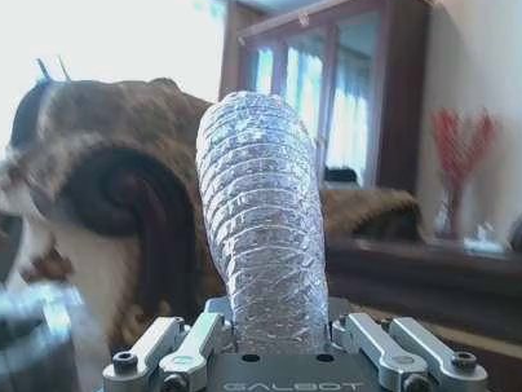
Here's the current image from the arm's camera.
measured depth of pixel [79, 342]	34.7 cm.
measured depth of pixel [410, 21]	308.2 cm.
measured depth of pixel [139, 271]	111.3 cm.
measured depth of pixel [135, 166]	107.5 cm.
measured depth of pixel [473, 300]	61.9 cm.
